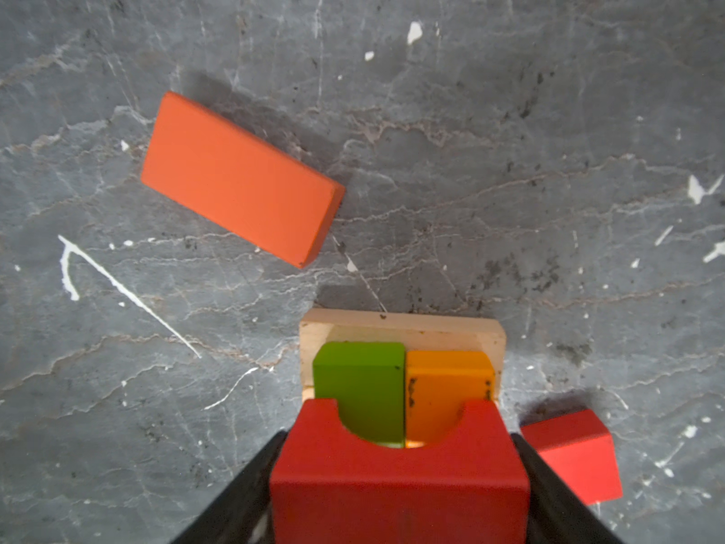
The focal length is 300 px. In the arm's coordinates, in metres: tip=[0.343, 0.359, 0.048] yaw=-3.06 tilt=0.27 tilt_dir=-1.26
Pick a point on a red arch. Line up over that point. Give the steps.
Red arch: at (398, 480)
Spot straight below the gripper: (396, 435)
Error right in the image ≈ 0.002 m
Error up in the image ≈ 0.012 m, ignoring height (the point only appears below the landing spot because of the viewpoint)
Image right, in the arm's axes = (cos(yaw), sin(yaw)) = (cos(-3.06), sin(-3.06)) = (-0.997, -0.082)
Image up, in the arm's axes = (-sin(yaw), cos(yaw)) = (0.082, -0.997)
Move = error right · image right + error up · image up = 0.002 · (-0.997, -0.082) + 0.012 · (0.082, -0.997) = (-0.001, -0.012) m
New position = tip + move = (0.343, 0.359) + (-0.001, -0.012) = (0.342, 0.347) m
Distance to move = √((-0.001)² + (-0.012)²) = 0.012 m
Lined up already (within 0.02 m)? 0.012 < 0.02, so yes
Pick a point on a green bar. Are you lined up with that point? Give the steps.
Green bar: at (360, 381)
Spot straight below the gripper: (396, 435)
Error right in the image ≈ -0.012 m
Error up in the image ≈ 0.017 m
Image right, in the arm's axes = (cos(yaw), sin(yaw)) = (cos(-3.06), sin(-3.06)) = (-0.997, -0.082)
Image up, in the arm's axes = (-sin(yaw), cos(yaw)) = (0.082, -0.997)
Move = error right · image right + error up · image up = -0.012 · (-0.997, -0.082) + 0.017 · (0.082, -0.997) = (0.013, -0.016) m
New position = tip + move = (0.343, 0.359) + (0.013, -0.016) = (0.356, 0.343) m
Distance to move = √(0.013² + (-0.016)²) = 0.021 m
Lined up (within 0.02 m)? 0.021 ≥ 0.02, so no
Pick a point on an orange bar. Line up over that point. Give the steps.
Orange bar: at (447, 381)
Spot straight below the gripper: (396, 435)
Error right in the image ≈ 0.016 m
Error up in the image ≈ 0.017 m
Image right, in the arm's axes = (cos(yaw), sin(yaw)) = (cos(-3.06), sin(-3.06)) = (-0.997, -0.082)
Image up, in the arm's axes = (-sin(yaw), cos(yaw)) = (0.082, -0.997)
Move = error right · image right + error up · image up = 0.016 · (-0.997, -0.082) + 0.017 · (0.082, -0.997) = (-0.015, -0.018) m
New position = tip + move = (0.343, 0.359) + (-0.015, -0.018) = (0.328, 0.341) m
Distance to move = √((-0.015)² + (-0.018)²) = 0.023 m
Lined up already (within 0.02 m)? 0.023 ≥ 0.02, so no
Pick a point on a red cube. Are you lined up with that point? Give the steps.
Red cube: at (576, 452)
Spot straight below the gripper: (396, 435)
Error right in the image ≈ 0.068 m
Error up in the image ≈ -0.019 m
Image right, in the arm's axes = (cos(yaw), sin(yaw)) = (cos(-3.06), sin(-3.06)) = (-0.997, -0.082)
Image up, in the arm's axes = (-sin(yaw), cos(yaw)) = (0.082, -0.997)
Move = error right · image right + error up · image up = 0.068 · (-0.997, -0.082) + (-0.019) · (0.082, -0.997) = (-0.069, 0.013) m
New position = tip + move = (0.343, 0.359) + (-0.069, 0.013) = (0.274, 0.372) m
Distance to move = √((-0.069)² + 0.013²) = 0.070 m
Lined up (within 0.02 m)? 0.070 ≥ 0.02, so no
